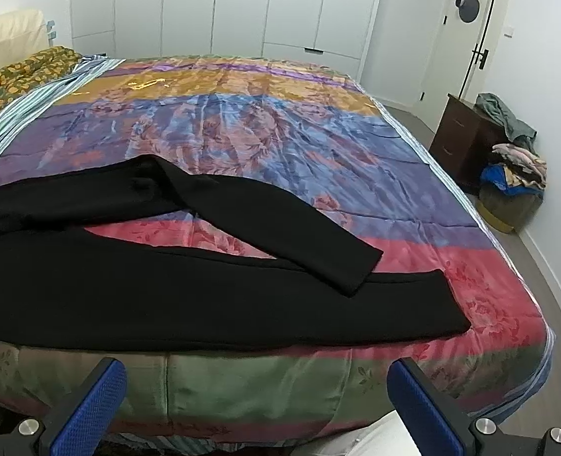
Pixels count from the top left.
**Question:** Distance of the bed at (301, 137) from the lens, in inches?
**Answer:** 30.7 in

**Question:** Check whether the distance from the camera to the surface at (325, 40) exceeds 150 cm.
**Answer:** Yep

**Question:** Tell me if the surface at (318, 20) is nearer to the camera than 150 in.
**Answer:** Yep

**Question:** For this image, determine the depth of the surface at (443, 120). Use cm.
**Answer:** 186.0 cm

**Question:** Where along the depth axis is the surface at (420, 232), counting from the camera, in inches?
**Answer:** 22.3 in

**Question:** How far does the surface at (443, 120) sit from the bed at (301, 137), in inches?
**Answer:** 64.4 in

